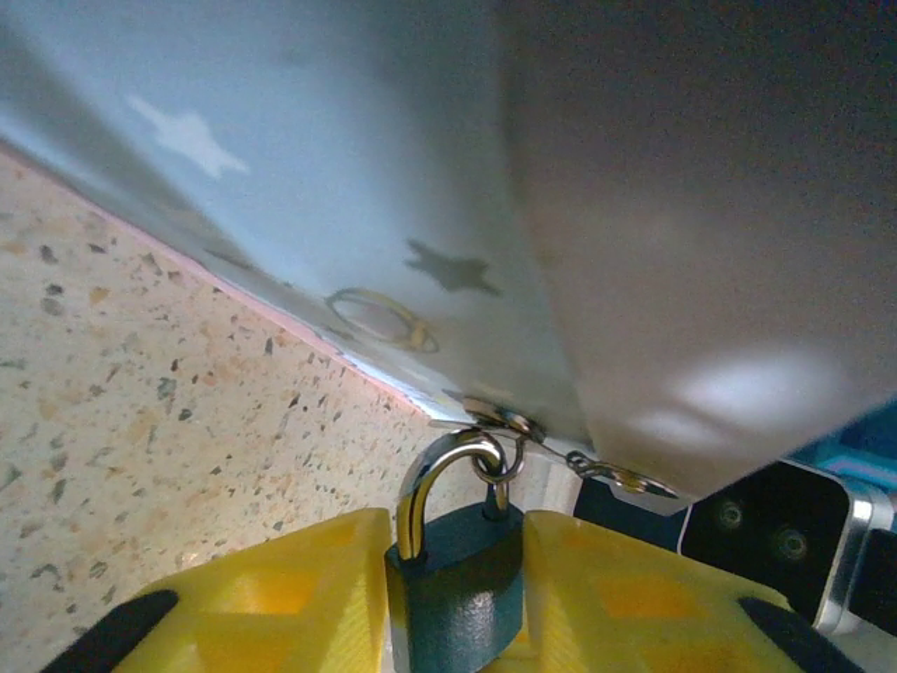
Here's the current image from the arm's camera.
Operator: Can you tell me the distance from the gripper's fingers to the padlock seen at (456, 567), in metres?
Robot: 0.007
